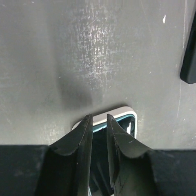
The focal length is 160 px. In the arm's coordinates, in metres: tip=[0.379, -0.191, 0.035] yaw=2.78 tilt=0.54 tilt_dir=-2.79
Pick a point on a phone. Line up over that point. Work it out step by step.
Phone: at (126, 116)
Where the gripper would land: (91, 108)
Offset right in the image ≈ 0.036 m
Offset up in the image ≈ -0.013 m
Image right, in the arm's axes = (cos(yaw), sin(yaw)) = (cos(2.78), sin(2.78)) = (-0.935, 0.354)
Image up, in the arm's axes = (-sin(yaw), cos(yaw)) = (-0.354, -0.935)
Move = offset right × image right + offset up × image up = 0.036 × (-0.935, 0.354) + (-0.013) × (-0.354, -0.935) = (-0.029, 0.025) m
New position = tip + move = (0.379, -0.191) + (-0.029, 0.025) = (0.350, -0.166) m
Distance to move = √((-0.029)² + 0.025²) = 0.038 m
Lined up before moving (within 0.02 m)? 0.038 ≥ 0.02, so no
